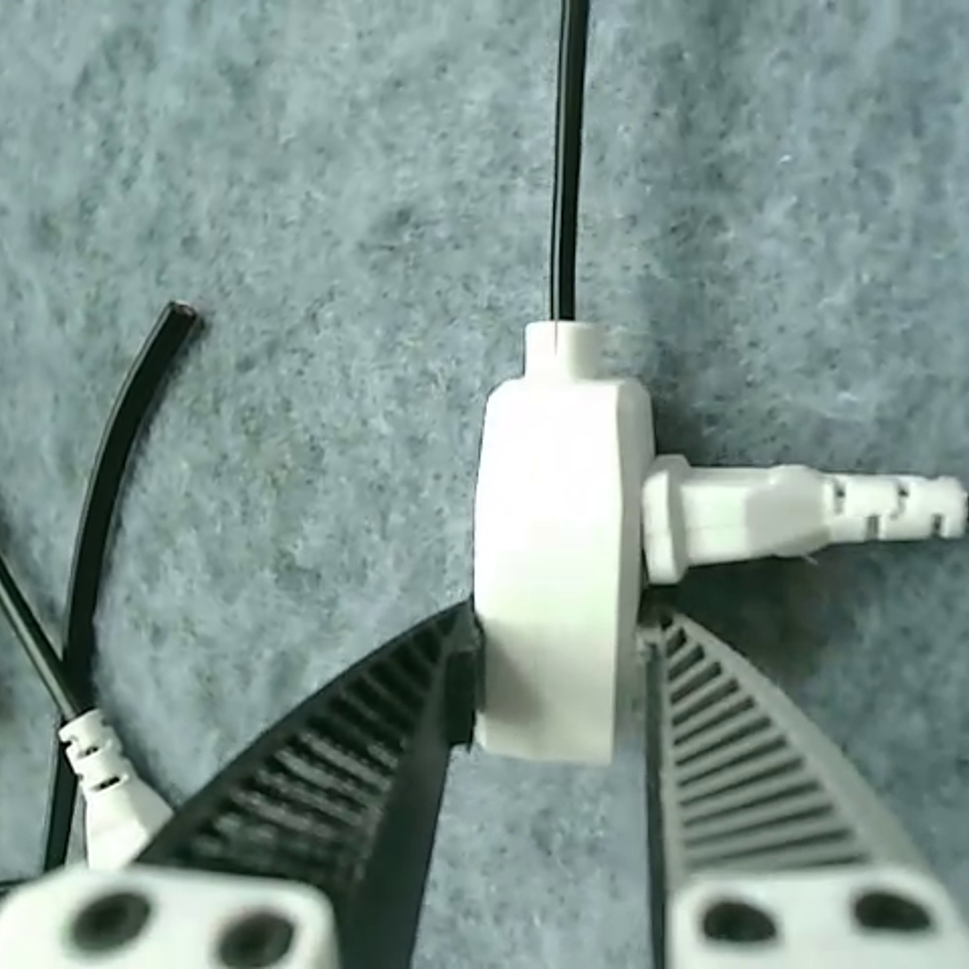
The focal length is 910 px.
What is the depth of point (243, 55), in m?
0.151
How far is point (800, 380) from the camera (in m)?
0.122
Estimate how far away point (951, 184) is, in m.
0.112
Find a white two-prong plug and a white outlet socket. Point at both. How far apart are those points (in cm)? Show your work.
White two-prong plug: pixel (772, 515), depth: about 10.9 cm
White outlet socket: pixel (562, 546), depth: about 11.3 cm
Offset in the image plane: about 2.5 cm
Depth offset = 11.3 - 10.9 = 0.4 cm
Total distance = sqrt(offset in the image plane^2 + depth offset^2) = sqrt(2.5^2 + 0.4^2) = 2.5 cm
